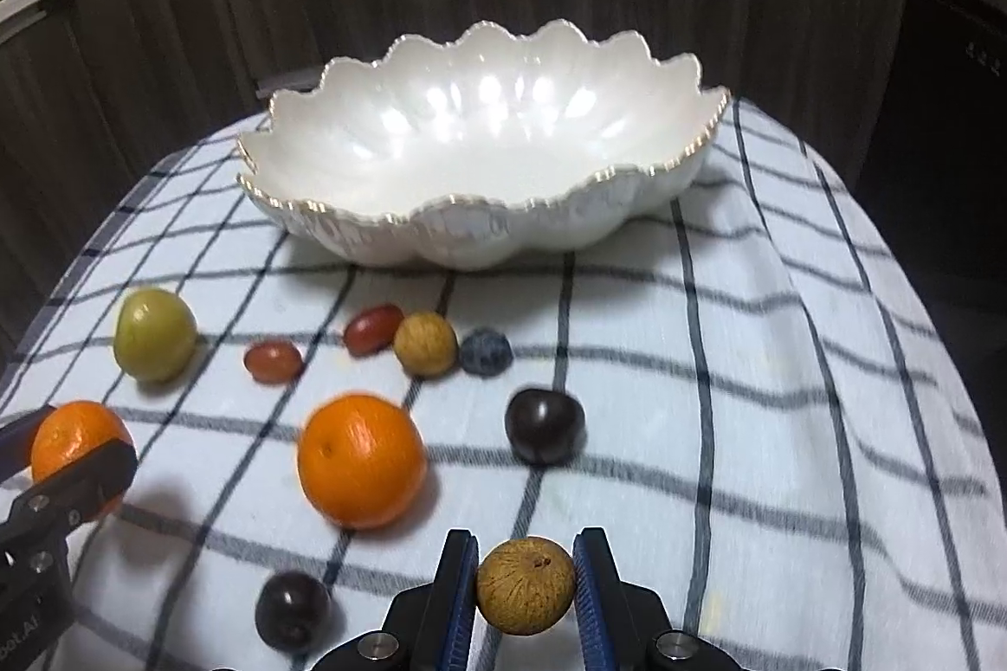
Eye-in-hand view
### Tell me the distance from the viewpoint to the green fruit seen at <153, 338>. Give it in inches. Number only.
8.3

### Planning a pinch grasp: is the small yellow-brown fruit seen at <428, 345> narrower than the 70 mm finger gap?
yep

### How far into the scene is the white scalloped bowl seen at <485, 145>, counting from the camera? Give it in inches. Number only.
13.3

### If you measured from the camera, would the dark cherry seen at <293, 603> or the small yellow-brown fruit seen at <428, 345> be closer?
dark cherry

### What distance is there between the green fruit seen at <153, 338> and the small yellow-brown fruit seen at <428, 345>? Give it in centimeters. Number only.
14.0

